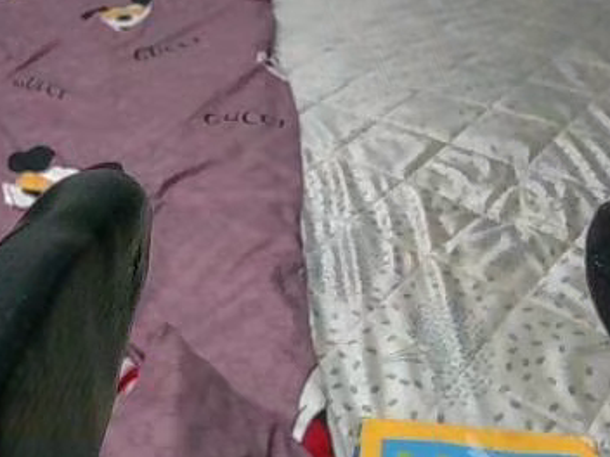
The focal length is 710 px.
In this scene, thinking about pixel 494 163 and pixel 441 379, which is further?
pixel 494 163

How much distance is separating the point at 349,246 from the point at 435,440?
0.223 meters

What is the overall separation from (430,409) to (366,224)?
22.2cm

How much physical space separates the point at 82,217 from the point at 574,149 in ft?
2.506

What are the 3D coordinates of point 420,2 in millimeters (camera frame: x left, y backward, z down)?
(-191, -1130, -376)

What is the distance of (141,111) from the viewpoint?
0.859 metres

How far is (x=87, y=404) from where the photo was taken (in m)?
0.082

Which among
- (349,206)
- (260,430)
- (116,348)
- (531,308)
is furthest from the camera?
(349,206)

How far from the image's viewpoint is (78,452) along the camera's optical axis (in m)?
0.081

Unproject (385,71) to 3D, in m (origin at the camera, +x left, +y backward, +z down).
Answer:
(-0.110, -0.943, -0.215)

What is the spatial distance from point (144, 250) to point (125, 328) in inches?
0.47

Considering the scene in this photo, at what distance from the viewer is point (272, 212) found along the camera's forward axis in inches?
26.86

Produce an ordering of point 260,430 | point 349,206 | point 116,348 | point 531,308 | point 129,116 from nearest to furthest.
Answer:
point 116,348, point 260,430, point 531,308, point 349,206, point 129,116

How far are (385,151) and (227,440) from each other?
0.438 metres

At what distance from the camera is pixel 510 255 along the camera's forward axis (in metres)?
0.647

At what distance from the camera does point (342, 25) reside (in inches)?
42.51

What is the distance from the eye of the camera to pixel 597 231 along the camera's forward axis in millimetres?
100

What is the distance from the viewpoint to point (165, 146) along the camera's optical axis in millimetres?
794

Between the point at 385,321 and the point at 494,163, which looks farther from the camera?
the point at 494,163

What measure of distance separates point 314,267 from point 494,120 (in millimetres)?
323

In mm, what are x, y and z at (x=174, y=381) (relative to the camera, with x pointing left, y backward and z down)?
(82, -449, 95)

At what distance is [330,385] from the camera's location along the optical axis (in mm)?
555

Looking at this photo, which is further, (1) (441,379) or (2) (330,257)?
(2) (330,257)
